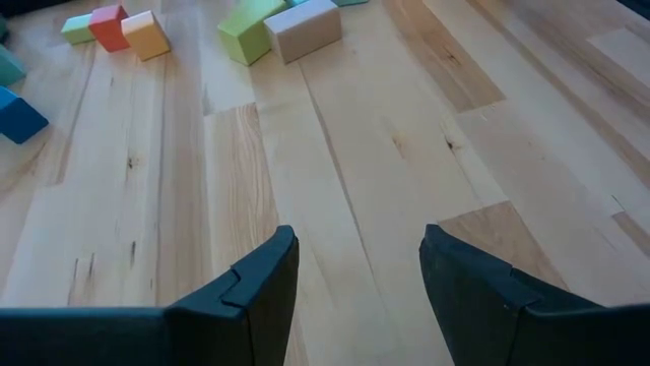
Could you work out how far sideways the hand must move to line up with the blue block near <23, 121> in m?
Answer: left: 0.266
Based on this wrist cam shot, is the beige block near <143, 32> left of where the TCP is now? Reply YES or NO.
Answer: YES
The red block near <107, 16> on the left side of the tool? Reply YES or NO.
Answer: YES
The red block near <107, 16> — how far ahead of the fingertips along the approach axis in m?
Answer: 0.261
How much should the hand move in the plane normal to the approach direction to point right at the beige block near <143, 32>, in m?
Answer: left: 0.184, up: 0.087
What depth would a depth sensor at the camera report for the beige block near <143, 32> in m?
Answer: 0.306
